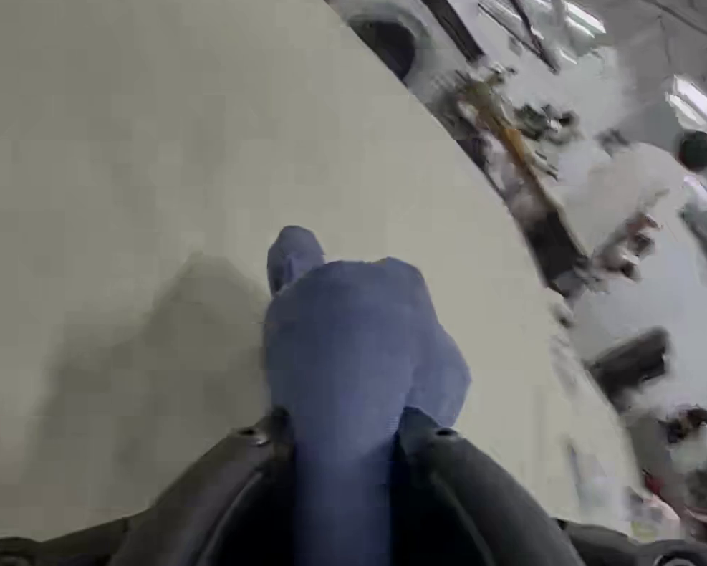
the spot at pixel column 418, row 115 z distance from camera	98.0cm.
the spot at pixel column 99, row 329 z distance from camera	15.4cm.
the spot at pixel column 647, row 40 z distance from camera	502.3cm.
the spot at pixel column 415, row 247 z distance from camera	50.3cm.
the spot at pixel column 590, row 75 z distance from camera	575.7cm.
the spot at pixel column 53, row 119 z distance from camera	16.0cm.
